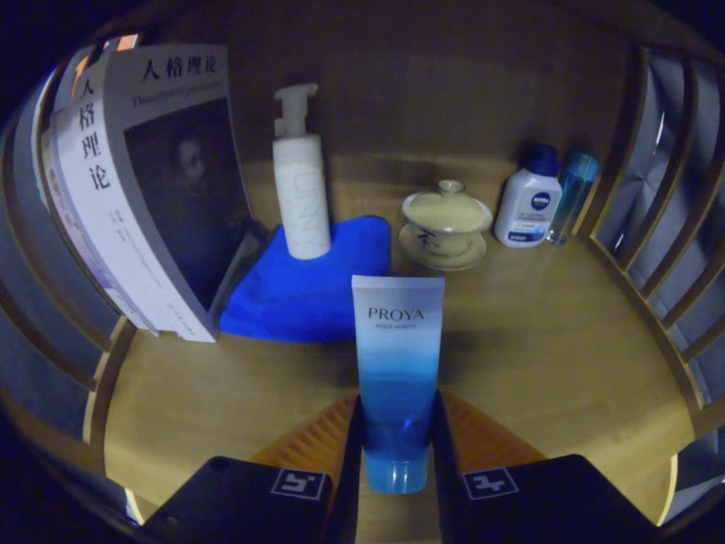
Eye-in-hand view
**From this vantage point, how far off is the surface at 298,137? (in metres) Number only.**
0.204

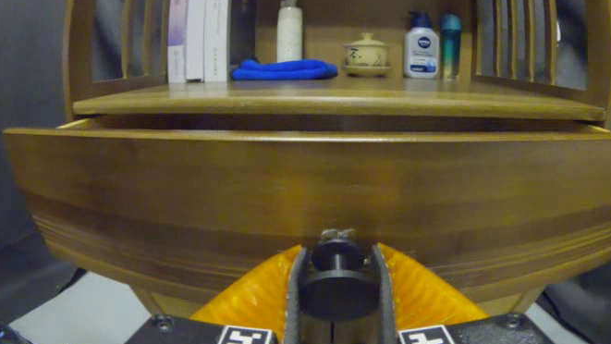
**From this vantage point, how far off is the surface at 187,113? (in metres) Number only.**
0.214

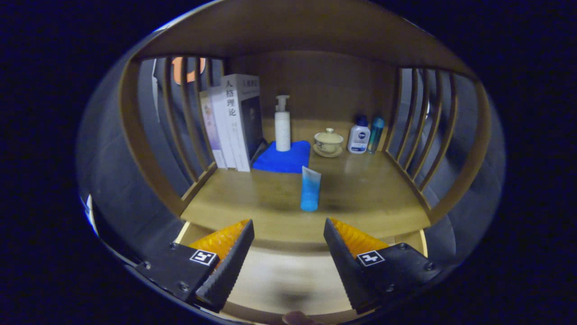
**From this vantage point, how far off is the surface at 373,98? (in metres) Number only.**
0.352

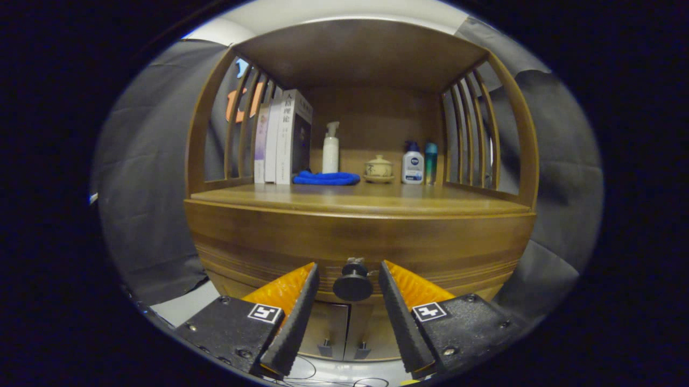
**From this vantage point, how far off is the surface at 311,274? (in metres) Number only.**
0.124

